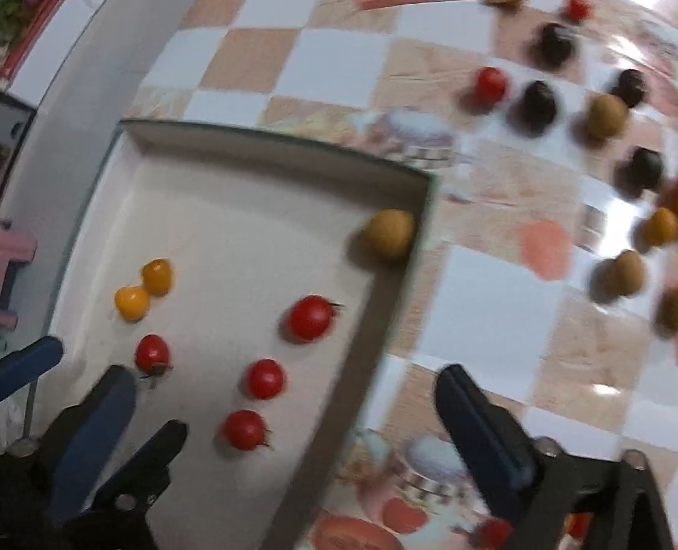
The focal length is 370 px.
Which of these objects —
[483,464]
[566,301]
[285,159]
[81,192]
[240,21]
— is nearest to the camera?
[483,464]

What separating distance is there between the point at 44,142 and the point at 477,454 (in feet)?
5.72

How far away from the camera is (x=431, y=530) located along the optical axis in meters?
0.16

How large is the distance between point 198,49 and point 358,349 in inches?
10.24

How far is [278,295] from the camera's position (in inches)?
7.71

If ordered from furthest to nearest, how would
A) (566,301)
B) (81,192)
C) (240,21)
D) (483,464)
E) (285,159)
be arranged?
(81,192) → (240,21) → (285,159) → (566,301) → (483,464)

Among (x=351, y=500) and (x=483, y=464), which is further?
(x=351, y=500)

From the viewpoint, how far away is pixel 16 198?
1.12 metres

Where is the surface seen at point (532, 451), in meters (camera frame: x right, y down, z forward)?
(0.048, 0.042, 0.073)

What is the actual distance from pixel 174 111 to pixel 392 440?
26.5cm

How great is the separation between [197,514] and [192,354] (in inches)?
4.12

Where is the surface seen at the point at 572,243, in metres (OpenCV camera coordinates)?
(0.126, -0.016, 0.169)

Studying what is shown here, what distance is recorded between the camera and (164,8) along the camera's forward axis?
107.7 cm

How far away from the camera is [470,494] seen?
0.529ft

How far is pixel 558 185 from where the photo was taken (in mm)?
175

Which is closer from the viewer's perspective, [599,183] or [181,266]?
[599,183]

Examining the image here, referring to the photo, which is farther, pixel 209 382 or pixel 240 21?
pixel 240 21

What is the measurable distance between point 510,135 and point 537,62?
65 mm

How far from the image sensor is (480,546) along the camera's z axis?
0.15m

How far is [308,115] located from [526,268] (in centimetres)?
15.4

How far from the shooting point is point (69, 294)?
0.21 m

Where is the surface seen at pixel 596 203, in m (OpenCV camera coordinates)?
(0.146, -0.038, 0.168)

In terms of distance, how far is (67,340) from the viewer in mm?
216
